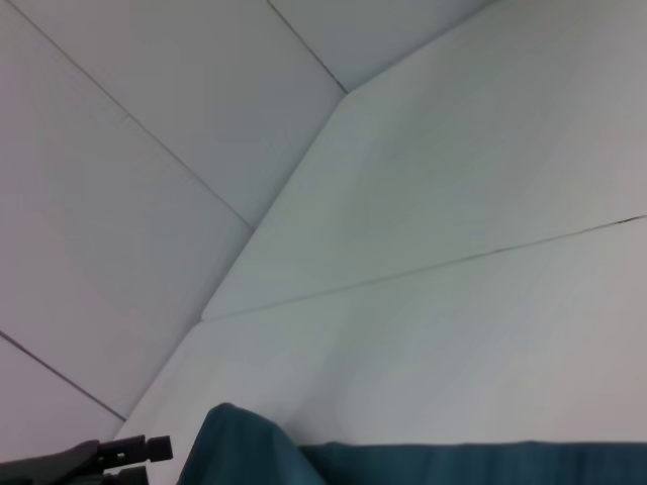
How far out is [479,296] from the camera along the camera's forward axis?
1.640ft

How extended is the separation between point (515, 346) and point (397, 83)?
0.718 metres

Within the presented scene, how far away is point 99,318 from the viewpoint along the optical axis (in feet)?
2.981

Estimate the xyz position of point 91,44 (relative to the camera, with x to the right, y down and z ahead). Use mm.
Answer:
(-364, -308, 950)

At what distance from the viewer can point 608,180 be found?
1.596 ft

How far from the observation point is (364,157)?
0.936 m

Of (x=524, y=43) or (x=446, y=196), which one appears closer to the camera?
(x=446, y=196)

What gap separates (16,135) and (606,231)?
2.562 ft

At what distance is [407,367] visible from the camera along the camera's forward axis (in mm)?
502

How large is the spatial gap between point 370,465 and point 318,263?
36.5cm

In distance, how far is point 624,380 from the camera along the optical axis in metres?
0.352

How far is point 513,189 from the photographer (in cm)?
57.5

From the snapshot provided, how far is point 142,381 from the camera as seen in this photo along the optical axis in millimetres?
932

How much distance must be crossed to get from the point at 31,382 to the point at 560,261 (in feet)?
2.345

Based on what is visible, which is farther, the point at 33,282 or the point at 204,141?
the point at 204,141

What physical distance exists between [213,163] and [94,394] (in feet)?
1.383

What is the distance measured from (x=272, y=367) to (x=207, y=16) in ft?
2.264

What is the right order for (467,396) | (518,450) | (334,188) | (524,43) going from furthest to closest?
(334,188) → (524,43) → (467,396) → (518,450)

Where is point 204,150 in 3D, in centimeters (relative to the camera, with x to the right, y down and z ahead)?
(-21.4, -16.5, 105.6)

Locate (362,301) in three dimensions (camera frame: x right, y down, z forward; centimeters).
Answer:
(3.5, 5.8, 63.3)

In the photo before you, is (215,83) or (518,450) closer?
(518,450)

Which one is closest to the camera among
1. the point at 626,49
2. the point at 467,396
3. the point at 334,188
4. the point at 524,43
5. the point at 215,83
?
the point at 467,396

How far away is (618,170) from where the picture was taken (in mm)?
486
